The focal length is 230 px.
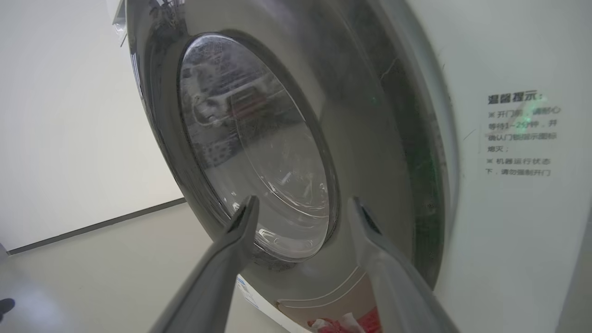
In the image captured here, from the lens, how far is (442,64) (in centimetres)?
12.4

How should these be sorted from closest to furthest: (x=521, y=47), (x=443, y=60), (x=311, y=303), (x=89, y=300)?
1. (x=521, y=47)
2. (x=443, y=60)
3. (x=311, y=303)
4. (x=89, y=300)

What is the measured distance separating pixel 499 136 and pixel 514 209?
0.047 meters

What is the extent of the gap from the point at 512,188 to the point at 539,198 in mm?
13

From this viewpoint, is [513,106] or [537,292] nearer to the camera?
[513,106]

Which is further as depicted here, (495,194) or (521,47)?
(495,194)

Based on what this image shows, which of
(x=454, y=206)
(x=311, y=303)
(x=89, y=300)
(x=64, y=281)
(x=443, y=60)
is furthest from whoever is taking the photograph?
(x=64, y=281)

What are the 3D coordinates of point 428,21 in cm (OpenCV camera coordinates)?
(7.3, -7.8, 12.1)

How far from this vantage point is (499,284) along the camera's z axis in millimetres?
153

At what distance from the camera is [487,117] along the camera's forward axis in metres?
0.121

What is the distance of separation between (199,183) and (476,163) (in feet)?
1.319

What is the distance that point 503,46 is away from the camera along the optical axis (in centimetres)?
10.5

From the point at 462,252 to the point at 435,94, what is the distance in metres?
0.117

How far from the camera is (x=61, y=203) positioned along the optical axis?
1.123 m

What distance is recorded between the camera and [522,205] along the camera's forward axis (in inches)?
4.96

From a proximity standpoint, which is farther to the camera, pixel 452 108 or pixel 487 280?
pixel 487 280

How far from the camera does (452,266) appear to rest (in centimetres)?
17.2

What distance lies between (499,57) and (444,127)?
0.043 meters

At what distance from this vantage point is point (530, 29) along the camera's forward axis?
0.096m

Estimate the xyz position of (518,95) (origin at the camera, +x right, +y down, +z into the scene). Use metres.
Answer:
(0.112, -0.034, 0.109)

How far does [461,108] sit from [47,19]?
4.993 ft

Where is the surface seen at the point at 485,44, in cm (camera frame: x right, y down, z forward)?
(9.5, -6.0, 10.9)

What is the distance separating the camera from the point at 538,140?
0.110 m
